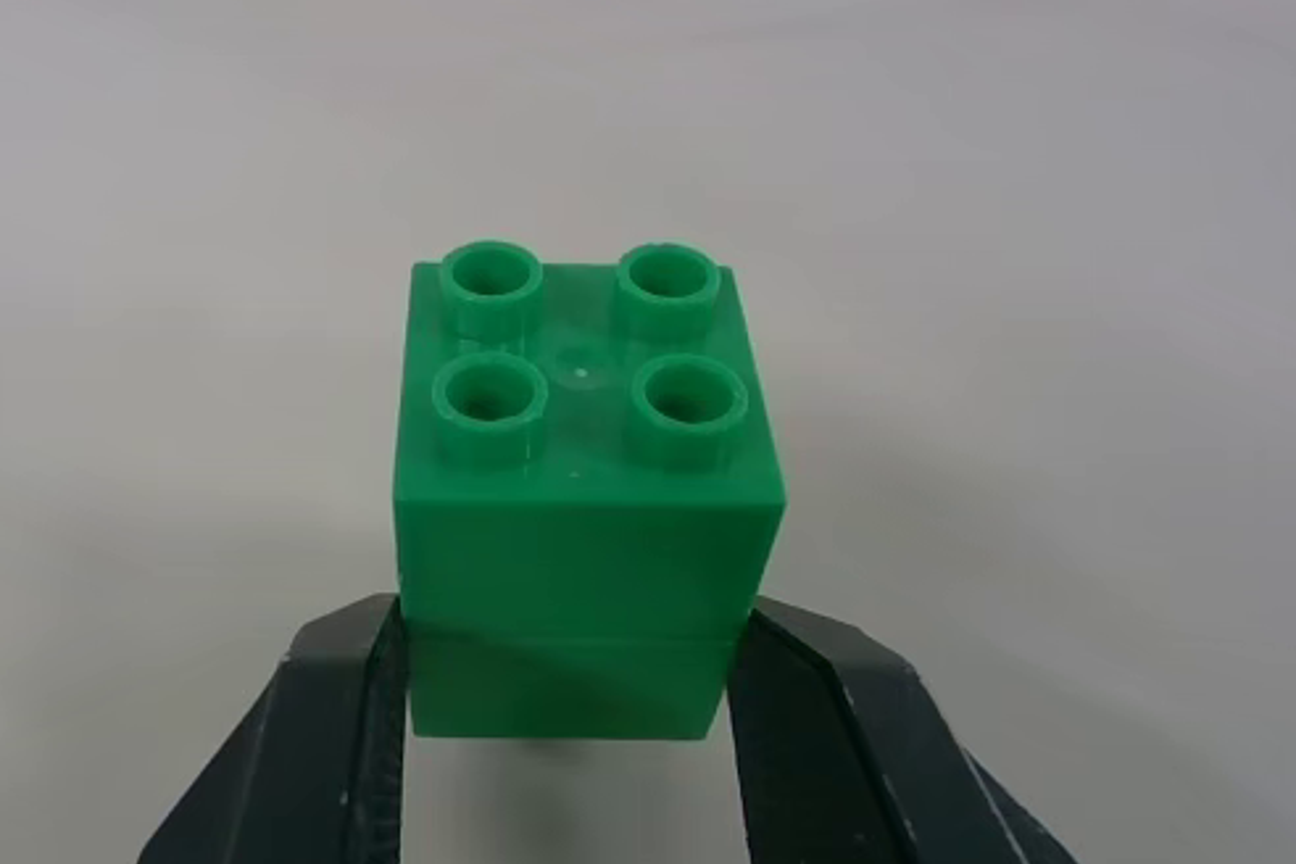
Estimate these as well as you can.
Operator: To grasp the green cube @ 591,499, what opening width is needed? I need it in centimetres. Number only.
Robot: 3.1
Operator: How far is the green cube @ 591,499 from where the picture was taken? I need it in centimetres. Number only.
Robot: 8.4
Operator: how long is the green cube @ 591,499 actually, not in the image
I need it in centimetres. Number only.
Robot: 4.6
